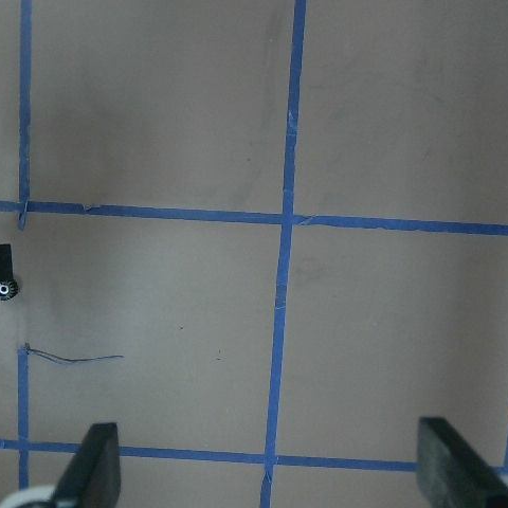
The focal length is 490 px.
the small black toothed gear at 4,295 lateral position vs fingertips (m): 0.225 to the left
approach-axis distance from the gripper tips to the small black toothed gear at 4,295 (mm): 305
